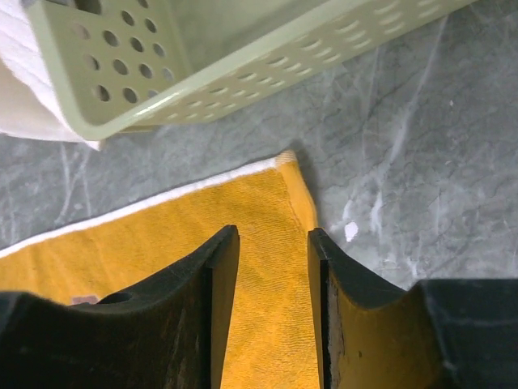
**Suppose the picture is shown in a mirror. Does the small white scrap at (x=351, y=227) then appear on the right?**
no

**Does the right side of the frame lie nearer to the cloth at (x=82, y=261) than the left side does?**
no

